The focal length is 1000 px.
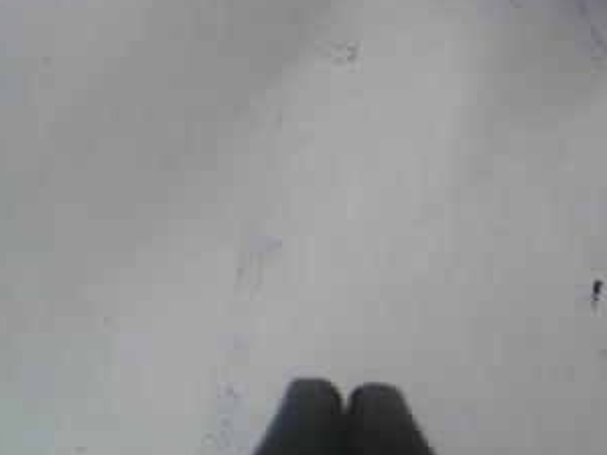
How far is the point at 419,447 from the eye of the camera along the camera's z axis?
3.95 inches

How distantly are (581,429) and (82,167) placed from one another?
0.168 m

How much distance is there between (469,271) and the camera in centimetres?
25.0

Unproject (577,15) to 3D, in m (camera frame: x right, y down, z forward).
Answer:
(0.071, -0.055, 0.256)

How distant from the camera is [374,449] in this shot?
0.098 meters

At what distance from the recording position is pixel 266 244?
27.7 cm

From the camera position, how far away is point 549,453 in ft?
0.758

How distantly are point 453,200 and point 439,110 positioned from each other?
26mm

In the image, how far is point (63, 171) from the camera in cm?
31.3

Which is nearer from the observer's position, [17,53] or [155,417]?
[155,417]

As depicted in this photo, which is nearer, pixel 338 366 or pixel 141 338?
pixel 338 366

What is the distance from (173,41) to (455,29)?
0.297 feet

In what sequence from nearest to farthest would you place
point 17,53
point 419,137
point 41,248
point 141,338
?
point 419,137 < point 141,338 < point 41,248 < point 17,53

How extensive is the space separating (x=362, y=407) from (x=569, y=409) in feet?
0.446

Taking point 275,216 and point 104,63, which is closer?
point 275,216

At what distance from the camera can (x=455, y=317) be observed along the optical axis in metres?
0.248

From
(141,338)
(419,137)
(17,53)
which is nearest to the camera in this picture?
(419,137)

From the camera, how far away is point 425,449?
0.098 metres

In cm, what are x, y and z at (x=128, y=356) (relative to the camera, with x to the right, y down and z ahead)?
(-4.9, 3.6, 28.6)

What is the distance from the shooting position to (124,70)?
31.4 cm

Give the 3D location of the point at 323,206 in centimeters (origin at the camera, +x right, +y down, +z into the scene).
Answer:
(0.6, -0.6, 27.2)

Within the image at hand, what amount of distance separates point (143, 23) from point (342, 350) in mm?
127
